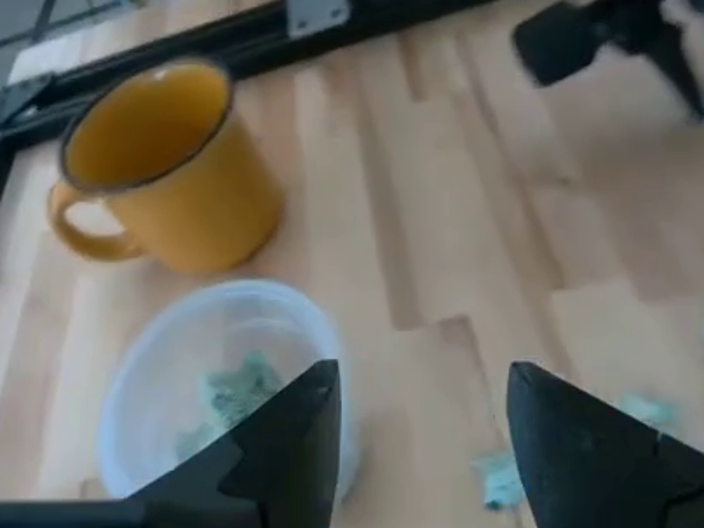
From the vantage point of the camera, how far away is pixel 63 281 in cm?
41.6

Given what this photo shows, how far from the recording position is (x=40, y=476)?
1.072 ft

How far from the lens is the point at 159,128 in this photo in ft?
1.255

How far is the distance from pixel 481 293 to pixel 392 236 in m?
0.071

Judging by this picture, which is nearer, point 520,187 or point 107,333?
point 520,187

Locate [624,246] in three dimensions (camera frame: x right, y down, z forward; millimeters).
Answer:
(151, -10, 305)

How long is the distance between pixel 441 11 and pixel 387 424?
0.345 m

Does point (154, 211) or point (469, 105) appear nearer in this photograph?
point (154, 211)

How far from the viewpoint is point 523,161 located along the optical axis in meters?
0.359

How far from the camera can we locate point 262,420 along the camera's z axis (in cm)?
7.8

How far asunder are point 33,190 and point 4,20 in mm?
3045

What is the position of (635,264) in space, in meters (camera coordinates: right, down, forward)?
(0.153, 0.000, 0.297)

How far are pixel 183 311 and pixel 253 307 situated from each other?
3.1cm

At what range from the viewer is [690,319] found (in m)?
0.272

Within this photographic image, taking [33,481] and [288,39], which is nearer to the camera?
[33,481]

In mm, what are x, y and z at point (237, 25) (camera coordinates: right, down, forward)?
(-100, -210, 510)

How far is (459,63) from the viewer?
43.1cm

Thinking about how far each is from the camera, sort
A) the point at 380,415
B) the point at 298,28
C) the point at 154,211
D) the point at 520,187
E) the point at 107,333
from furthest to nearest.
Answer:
the point at 298,28, the point at 107,333, the point at 520,187, the point at 154,211, the point at 380,415

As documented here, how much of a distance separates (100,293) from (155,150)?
0.350ft

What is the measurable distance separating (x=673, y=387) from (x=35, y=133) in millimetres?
538

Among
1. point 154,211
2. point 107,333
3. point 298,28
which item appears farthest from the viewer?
point 298,28

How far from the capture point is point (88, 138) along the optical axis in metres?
0.355

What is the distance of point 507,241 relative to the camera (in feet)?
1.077
